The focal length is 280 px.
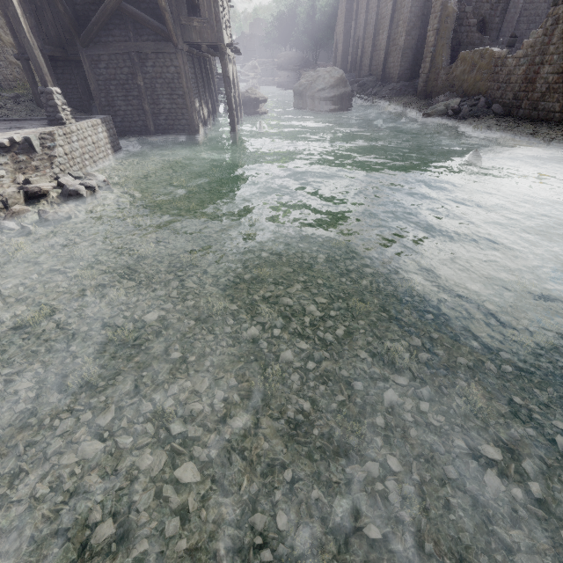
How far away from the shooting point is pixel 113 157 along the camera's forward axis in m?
13.1

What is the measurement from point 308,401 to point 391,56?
3959cm

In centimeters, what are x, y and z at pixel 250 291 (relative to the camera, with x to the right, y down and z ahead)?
(-63, 21, 572)

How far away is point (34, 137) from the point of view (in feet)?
30.0

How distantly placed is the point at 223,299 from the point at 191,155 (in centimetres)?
1194

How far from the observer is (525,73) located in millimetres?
16516

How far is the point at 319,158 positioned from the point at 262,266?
35.0ft

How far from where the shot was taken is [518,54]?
16.8 m

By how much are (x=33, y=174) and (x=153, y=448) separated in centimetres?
1023

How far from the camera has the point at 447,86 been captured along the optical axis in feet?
74.8

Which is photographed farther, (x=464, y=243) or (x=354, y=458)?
(x=464, y=243)

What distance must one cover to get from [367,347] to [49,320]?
5.42m

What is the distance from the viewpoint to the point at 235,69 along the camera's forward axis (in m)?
21.9

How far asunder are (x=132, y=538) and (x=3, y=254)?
6.87 metres

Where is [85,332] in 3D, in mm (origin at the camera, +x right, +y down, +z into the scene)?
(-3276, 861, 4711)

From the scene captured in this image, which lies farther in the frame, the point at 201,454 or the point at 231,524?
the point at 201,454

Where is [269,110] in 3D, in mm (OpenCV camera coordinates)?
(-1234, -17779, 29250)

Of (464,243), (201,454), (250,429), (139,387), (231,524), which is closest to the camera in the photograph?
(231,524)

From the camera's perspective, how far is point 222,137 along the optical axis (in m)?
18.6

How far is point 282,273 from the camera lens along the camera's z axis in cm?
632

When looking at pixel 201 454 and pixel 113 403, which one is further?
pixel 113 403

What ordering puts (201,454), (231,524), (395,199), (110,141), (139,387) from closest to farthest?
(231,524)
(201,454)
(139,387)
(395,199)
(110,141)

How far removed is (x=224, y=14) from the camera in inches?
681
